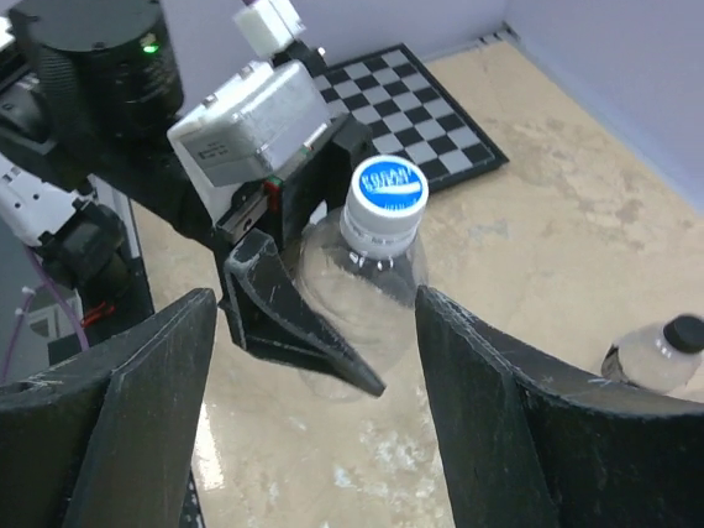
Tell me if the bottle at (362, 262) would slide into a 13 cm opening without touching the sides. -> Yes.
what depth is the black-and-white chessboard at
Measure in cm. -> 78.4
Say the depth of the bottle at (362, 262). Measure in cm. -> 20.9
What distance is there between the black-and-white chessboard at (387, 88) and the bottle at (362, 262), in cm? -> 63.4
